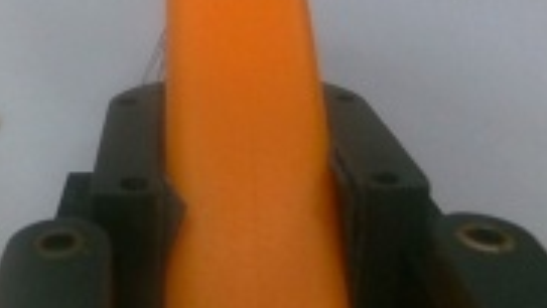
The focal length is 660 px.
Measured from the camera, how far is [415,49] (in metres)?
0.218

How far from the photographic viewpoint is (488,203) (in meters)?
0.192

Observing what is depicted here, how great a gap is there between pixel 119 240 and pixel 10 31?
0.150 m

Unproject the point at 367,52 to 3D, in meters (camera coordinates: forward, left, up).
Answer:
(0.215, -0.029, 0.033)

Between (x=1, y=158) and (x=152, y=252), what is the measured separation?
12.0cm

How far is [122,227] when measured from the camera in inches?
2.95

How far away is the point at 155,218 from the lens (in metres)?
0.074

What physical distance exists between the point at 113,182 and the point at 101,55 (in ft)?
0.435

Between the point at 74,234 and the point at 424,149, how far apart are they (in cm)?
14.3

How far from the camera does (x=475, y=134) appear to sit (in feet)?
0.670

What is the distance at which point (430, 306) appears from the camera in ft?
0.244

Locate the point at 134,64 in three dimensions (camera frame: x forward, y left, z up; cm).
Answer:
(20.0, 4.4, 2.8)

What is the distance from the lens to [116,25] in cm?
20.7

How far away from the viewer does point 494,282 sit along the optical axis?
68mm

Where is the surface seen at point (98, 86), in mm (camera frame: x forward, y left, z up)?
(194, 54, 21)

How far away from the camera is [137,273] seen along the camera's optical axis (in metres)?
0.076
